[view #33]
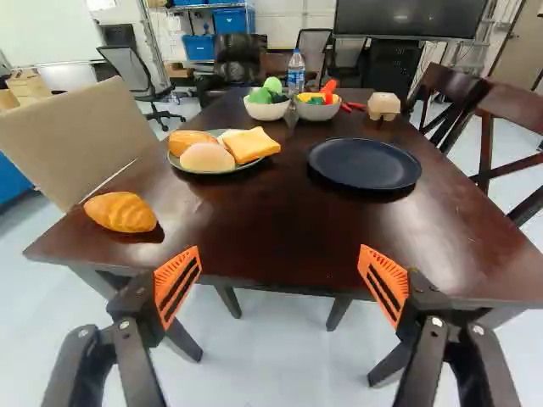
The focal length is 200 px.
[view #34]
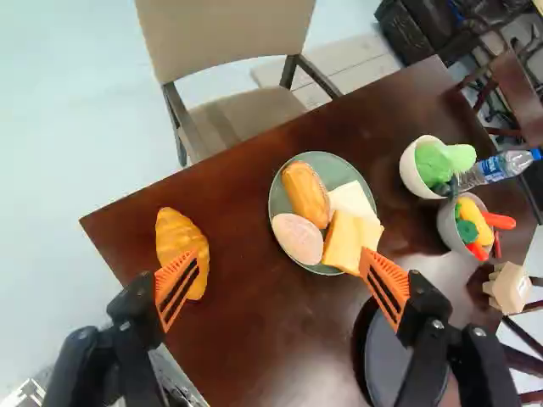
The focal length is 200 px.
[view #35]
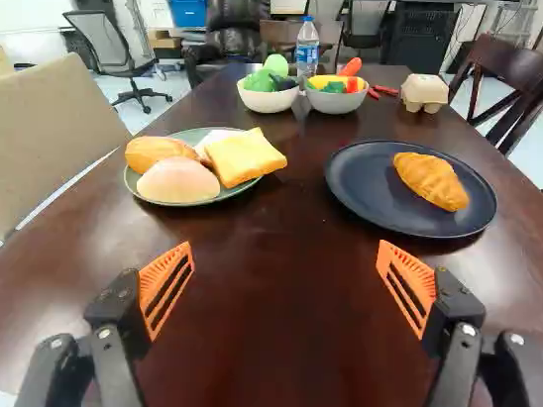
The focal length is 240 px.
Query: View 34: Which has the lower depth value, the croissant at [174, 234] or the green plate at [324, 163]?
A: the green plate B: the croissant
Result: B: the croissant
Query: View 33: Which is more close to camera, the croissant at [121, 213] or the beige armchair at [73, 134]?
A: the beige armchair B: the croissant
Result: B: the croissant
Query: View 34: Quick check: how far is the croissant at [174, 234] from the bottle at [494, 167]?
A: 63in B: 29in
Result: B: 29in
